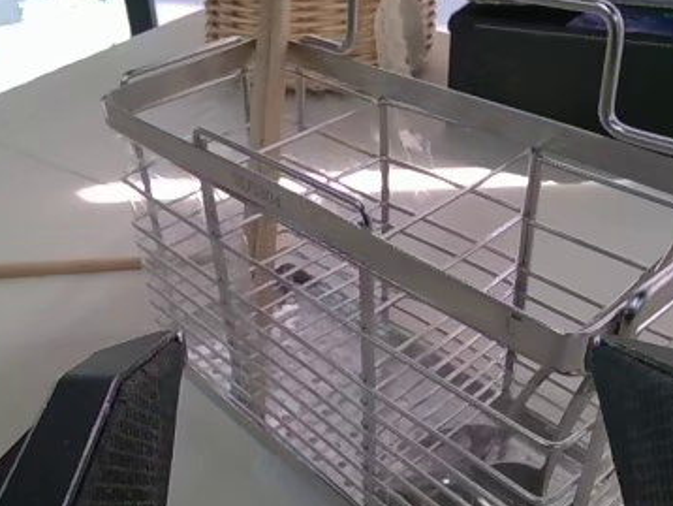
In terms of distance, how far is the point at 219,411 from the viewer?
1.080 feet

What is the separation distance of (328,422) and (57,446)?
0.231 m

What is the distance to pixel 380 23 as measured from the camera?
1.873 feet

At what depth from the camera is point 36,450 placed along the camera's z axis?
0.210 ft

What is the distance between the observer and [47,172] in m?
0.545

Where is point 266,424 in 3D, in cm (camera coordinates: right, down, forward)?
(-2.9, 7.2, 30.5)

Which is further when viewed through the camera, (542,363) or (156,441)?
(542,363)

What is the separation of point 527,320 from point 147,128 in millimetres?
157

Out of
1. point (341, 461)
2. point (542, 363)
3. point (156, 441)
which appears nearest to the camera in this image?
point (156, 441)

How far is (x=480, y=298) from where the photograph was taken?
6.78 inches

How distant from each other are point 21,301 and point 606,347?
0.370 meters

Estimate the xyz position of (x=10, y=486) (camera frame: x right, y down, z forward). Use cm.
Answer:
(-2.8, 2.0, 6.1)

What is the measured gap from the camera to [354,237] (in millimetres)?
200

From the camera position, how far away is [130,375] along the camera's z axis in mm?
77

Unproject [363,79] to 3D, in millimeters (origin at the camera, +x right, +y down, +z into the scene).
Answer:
(10, -65, 288)

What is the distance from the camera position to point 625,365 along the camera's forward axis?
0.305ft

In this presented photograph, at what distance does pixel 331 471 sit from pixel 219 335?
0.077 m

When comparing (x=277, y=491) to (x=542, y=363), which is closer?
(x=542, y=363)

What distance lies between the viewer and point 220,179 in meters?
0.236

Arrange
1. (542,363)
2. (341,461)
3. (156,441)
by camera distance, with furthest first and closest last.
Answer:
(341,461), (542,363), (156,441)

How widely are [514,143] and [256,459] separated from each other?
16.2 cm

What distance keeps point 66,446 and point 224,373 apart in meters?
0.271
